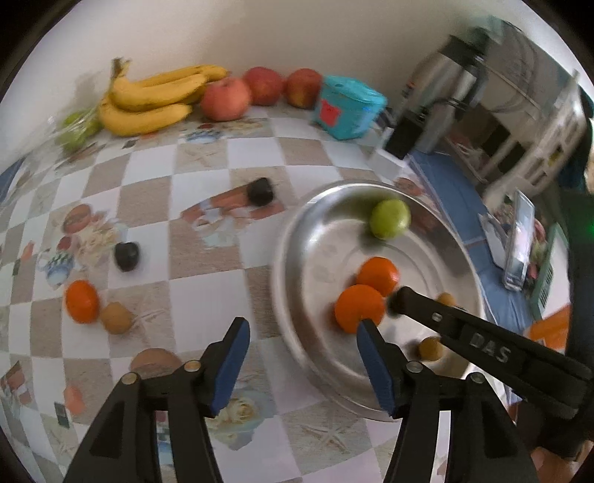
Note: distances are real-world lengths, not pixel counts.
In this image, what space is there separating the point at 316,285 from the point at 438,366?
0.499 feet

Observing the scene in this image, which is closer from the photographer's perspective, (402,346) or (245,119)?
(402,346)

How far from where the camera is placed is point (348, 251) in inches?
8.77

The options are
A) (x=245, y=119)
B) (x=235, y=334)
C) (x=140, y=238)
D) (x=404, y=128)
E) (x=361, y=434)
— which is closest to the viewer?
(x=235, y=334)

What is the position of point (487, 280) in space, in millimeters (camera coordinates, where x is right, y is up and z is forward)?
(285, -28, 263)

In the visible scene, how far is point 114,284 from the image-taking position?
15.4 centimetres

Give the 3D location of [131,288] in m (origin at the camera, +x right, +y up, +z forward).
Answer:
(-0.147, -0.023, 0.157)

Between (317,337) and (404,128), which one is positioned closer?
(317,337)

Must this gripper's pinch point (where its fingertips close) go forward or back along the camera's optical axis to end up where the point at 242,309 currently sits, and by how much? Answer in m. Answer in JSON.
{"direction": "forward", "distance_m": 0.045}

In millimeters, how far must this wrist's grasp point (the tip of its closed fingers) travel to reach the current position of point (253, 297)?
64

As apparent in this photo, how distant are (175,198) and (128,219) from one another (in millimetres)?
56

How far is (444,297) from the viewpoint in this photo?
0.674 feet

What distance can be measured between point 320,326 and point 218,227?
5.01 inches

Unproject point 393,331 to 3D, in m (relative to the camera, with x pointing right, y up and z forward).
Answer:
(0.087, -0.066, 0.196)

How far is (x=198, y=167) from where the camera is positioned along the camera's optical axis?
226 mm

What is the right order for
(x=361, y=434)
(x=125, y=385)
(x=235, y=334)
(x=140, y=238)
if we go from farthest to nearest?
(x=140, y=238)
(x=361, y=434)
(x=235, y=334)
(x=125, y=385)

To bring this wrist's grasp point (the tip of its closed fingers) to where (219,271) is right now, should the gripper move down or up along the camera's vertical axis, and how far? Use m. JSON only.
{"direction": "up", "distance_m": 0.026}

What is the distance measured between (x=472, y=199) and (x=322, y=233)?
371mm

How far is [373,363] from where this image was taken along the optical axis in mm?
88

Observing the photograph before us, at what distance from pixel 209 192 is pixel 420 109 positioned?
0.278 metres

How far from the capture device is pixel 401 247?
0.796 feet

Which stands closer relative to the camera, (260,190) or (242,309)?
(242,309)

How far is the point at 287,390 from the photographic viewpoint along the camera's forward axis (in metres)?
0.155

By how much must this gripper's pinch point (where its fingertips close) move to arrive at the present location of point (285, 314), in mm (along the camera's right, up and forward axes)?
(-10, 0, 19)

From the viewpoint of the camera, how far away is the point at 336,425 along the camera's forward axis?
148mm

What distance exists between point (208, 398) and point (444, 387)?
0.084 metres

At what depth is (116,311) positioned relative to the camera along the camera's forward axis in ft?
0.426
